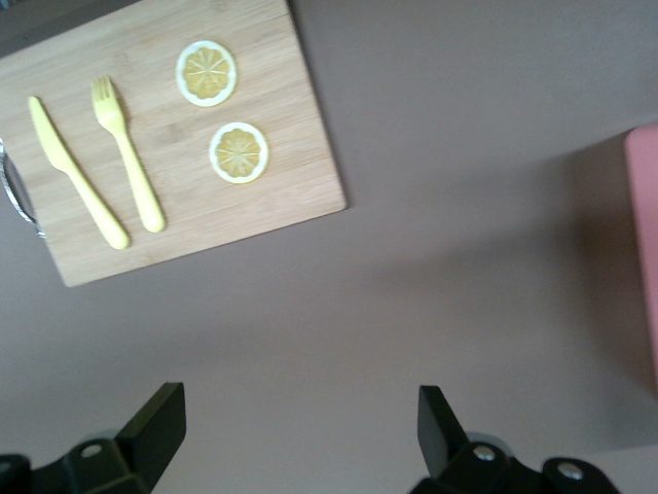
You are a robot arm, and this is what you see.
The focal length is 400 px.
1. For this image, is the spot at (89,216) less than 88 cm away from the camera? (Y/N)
Y.
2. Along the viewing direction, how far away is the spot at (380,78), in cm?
37 cm.
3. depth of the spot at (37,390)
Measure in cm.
50 cm.
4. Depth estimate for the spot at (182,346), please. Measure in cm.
46 cm.
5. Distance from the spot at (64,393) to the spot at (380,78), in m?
0.53 m.
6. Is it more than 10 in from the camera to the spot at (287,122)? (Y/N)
Y.
